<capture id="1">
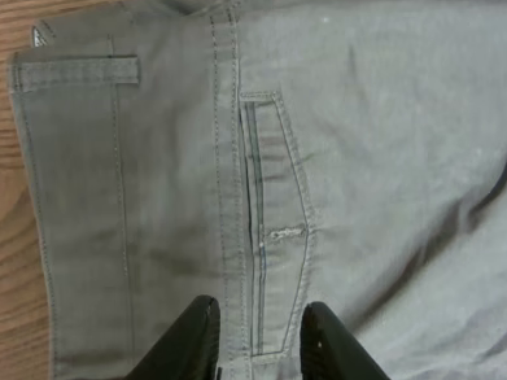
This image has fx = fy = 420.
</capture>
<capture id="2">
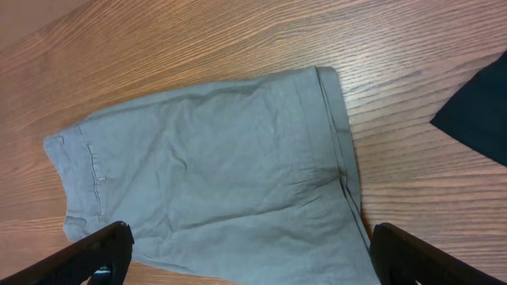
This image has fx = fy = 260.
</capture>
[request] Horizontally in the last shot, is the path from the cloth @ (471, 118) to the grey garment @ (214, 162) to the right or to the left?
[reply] left
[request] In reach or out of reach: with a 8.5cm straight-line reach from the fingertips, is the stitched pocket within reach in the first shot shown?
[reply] no
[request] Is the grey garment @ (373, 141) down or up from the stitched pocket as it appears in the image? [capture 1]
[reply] up
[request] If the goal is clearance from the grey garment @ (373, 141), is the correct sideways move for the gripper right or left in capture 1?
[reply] left
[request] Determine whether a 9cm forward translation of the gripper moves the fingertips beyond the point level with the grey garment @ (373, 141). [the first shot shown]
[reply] no
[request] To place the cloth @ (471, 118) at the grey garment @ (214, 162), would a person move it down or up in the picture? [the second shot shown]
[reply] down
